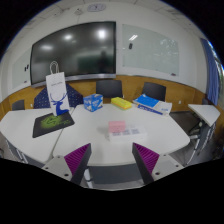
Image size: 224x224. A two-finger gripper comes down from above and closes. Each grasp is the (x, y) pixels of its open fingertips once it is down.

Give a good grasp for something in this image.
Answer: [[106, 129], [126, 128]]

